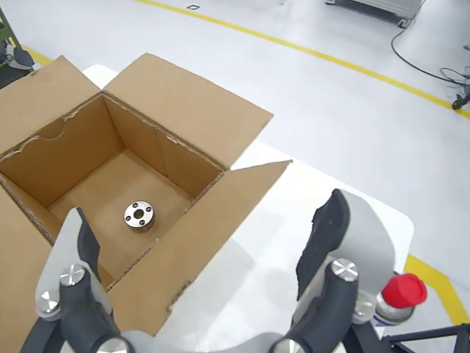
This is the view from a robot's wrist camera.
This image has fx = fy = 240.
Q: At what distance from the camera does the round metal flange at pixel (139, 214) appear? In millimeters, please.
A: 464 millimeters
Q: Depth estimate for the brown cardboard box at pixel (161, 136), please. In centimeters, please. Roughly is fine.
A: 41 centimeters
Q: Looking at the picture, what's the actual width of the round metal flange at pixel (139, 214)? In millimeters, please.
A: 60 millimeters
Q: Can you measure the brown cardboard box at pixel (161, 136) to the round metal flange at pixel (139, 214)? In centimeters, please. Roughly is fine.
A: 16 centimeters
